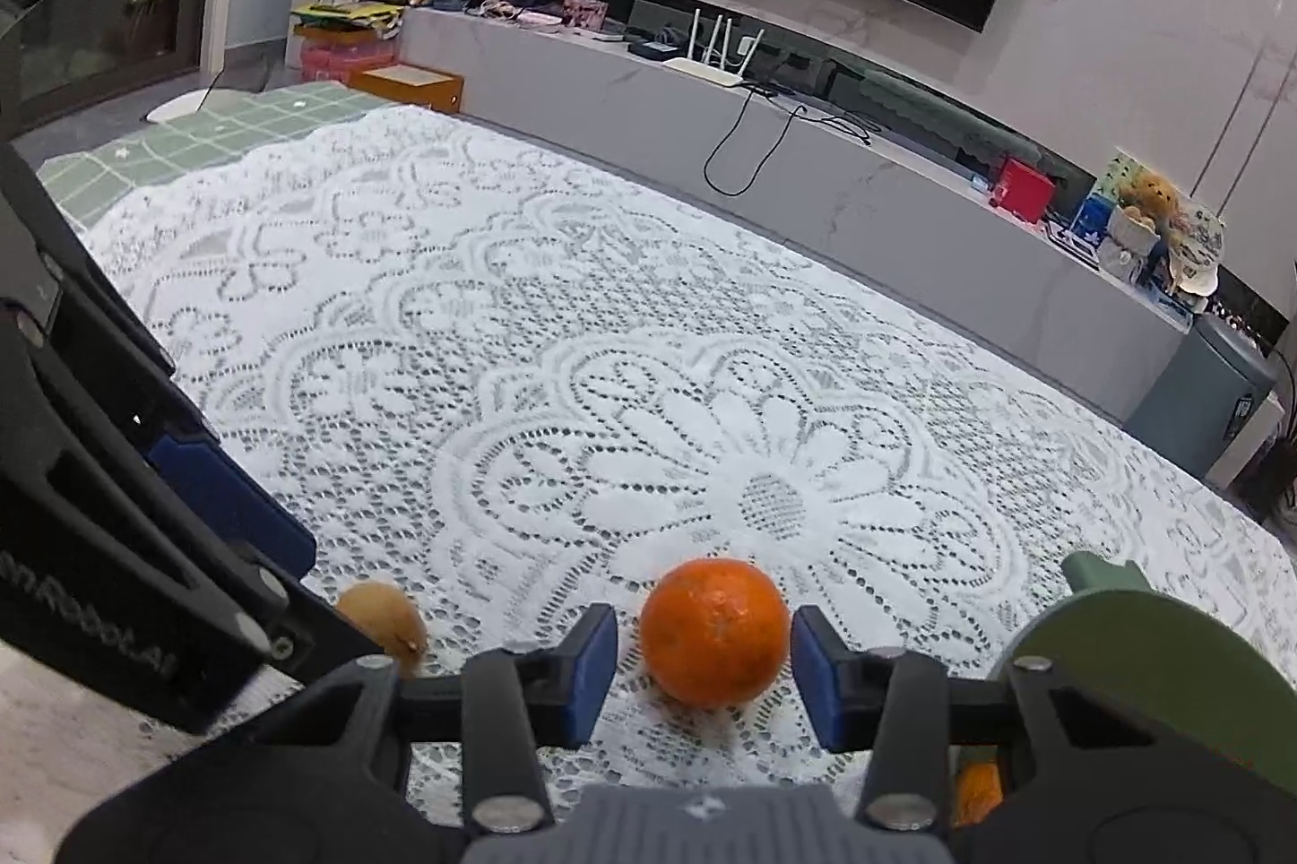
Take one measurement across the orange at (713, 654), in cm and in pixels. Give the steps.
True span ≈ 4.2 cm
Edge pixels: (713, 558), (713, 707)
Apparent span = 707 − 558 = 149 px
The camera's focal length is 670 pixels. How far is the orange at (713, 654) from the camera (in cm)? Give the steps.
Distance from the camera = focal length × true span ÷ apparent span = 670 × 4.2 ÷ 149 = 18.9 cm
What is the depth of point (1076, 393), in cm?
153.4
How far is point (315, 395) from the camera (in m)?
0.24
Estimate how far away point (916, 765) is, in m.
0.07
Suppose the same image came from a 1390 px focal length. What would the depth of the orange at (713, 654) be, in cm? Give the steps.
Distance from the camera = focal length × true span ÷ apparent span = 1390 × 4.2 ÷ 149 = 39.2 cm
